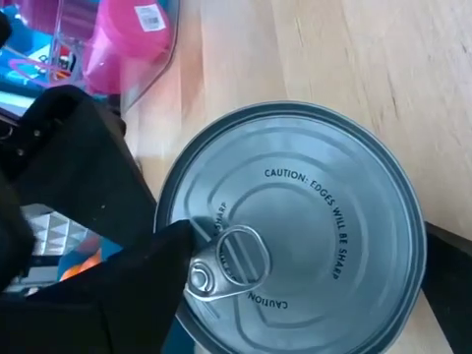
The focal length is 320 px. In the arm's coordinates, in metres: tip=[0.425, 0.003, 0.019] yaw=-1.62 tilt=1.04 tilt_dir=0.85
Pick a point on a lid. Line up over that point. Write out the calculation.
Lid: at (290, 231)
Spot straight below the gripper: (293, 234)
Gap right in the image ≈ 0.012 m
Gap up in the image ≈ 0.001 m
Image right, in the arm's axes = (cos(yaw), sin(yaw)) = (cos(-1.62), sin(-1.62)) = (-0.049, -0.999)
Image up, in the arm's axes = (-sin(yaw), cos(yaw)) = (0.999, -0.049)
Move = gap right × image right + gap up × image up = 0.012 × (-0.049, -0.999) + 0.001 × (0.999, -0.049) = (0.000, -0.012) m
Target = tip + move = (0.425, 0.003) + (0.000, -0.012) = (0.425, -0.009) m
Distance to move = √(0.000² + (-0.012)²) = 0.012 m
Already lined up (within 0.02 m)? 0.012 < 0.02, so yes
